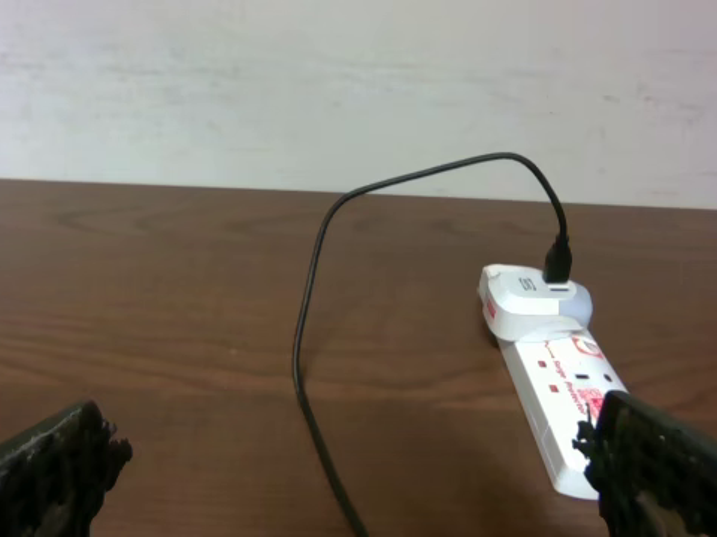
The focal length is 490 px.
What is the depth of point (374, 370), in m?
0.344
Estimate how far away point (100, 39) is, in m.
0.538
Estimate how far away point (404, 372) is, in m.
0.342
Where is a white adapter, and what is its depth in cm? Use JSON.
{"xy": [535, 311], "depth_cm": 32.8}
